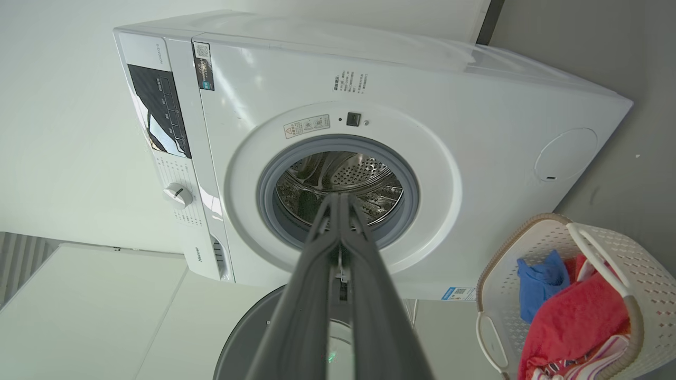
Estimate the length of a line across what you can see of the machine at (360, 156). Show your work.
True span ≈ 81.0 cm
Edges: (146, 140), (581, 174)
Span in pixels = sqrt((581 - 146)^2 + (174 - 140)^2) = 436 px
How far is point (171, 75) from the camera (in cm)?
38.3
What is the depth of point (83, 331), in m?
1.088
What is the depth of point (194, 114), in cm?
41.8
